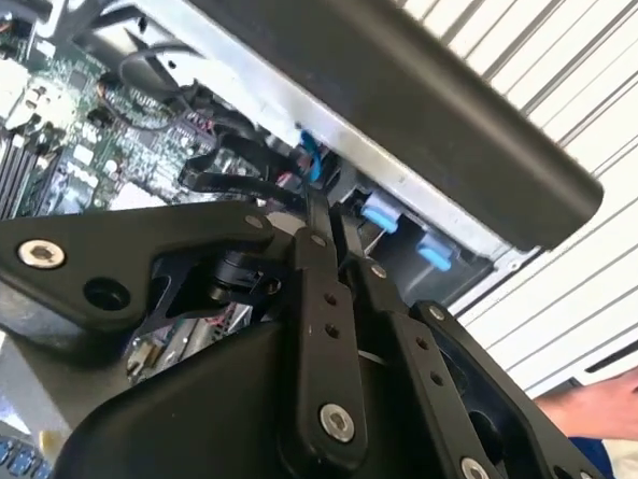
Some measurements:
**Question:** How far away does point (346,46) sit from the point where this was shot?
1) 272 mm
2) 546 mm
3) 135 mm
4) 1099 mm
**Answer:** 3

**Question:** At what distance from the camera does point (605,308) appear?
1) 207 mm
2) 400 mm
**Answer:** 2

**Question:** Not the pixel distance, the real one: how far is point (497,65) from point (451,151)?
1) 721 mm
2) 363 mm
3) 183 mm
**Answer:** 3

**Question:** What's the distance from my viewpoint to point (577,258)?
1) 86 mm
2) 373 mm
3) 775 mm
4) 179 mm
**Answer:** 2

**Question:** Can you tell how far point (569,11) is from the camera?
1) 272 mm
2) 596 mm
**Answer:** 1

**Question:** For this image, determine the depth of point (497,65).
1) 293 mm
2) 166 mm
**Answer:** 1

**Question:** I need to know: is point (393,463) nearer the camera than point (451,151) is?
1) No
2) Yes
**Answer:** 2

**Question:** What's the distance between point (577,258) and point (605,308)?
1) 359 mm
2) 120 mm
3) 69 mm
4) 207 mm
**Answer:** 3

